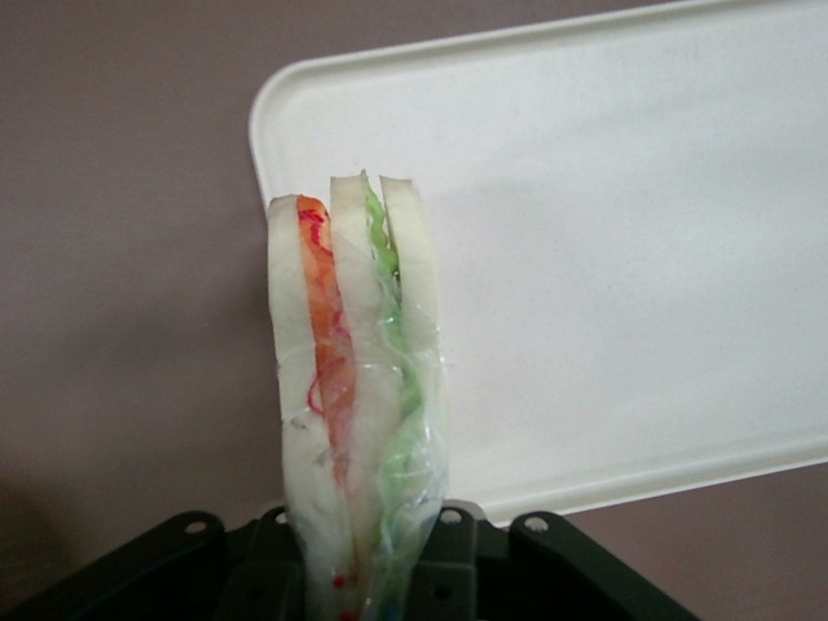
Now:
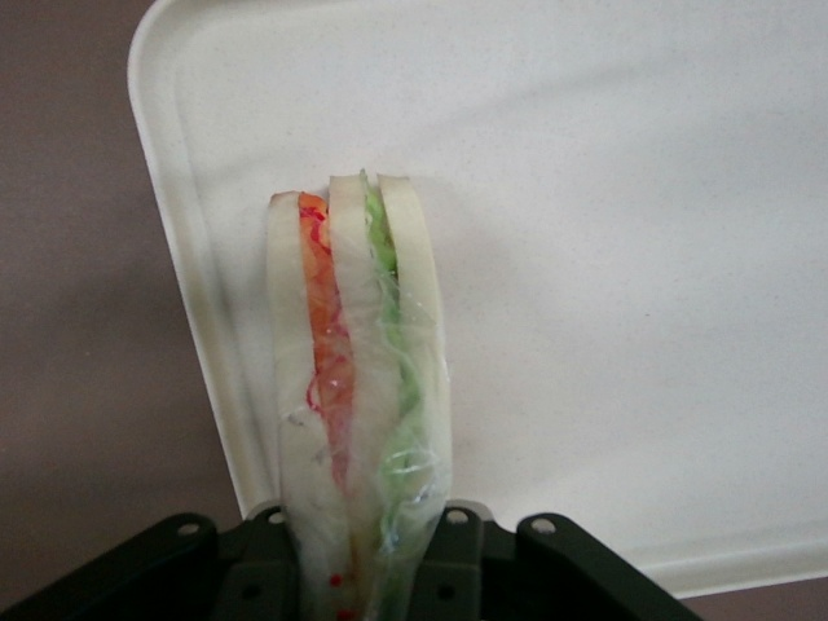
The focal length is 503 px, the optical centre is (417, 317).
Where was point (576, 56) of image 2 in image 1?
[552, 108]
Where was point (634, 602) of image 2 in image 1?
on the gripper
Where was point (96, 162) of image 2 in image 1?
[218, 185]
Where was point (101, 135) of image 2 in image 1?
[222, 166]
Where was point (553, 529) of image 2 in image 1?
on the gripper
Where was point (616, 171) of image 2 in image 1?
[583, 186]
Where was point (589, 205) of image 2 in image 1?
[565, 210]
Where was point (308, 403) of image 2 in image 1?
moved
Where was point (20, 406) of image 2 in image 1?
[152, 365]
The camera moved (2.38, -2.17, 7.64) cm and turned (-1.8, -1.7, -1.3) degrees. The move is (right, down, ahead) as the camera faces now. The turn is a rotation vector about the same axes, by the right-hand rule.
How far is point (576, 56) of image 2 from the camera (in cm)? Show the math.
Match in image 1: (552, 108)
Lens distortion: small
Without the rotation = (552, 108) rotated by (1.8, 1.7, 1.3) degrees = (575, 91)
Disparity in y = 91 - 56 = 35 px
Pixels from centre = 91 - 317 = -226 px
Depth = (focal length * move down - pixels from centre * move ahead) / disparity = (503 * (-2.17) - (-226) * 7.64) / 35 = (-1091.51 - (-1726.64)) / 35 = 635.13 / 35 = 18.1 cm
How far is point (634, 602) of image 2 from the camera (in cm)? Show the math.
Match in image 1: it moves with the camera, so can't triangulate
Depth by eye: about 8.9 cm
